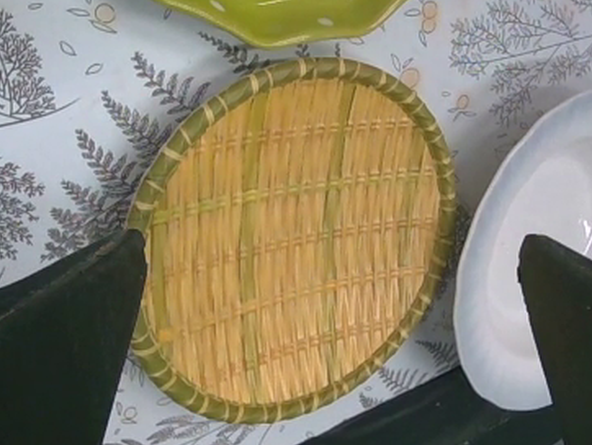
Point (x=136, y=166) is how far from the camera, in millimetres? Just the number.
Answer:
269
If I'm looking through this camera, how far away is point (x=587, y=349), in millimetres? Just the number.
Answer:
109
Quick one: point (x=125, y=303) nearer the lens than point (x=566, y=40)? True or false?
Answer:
True.
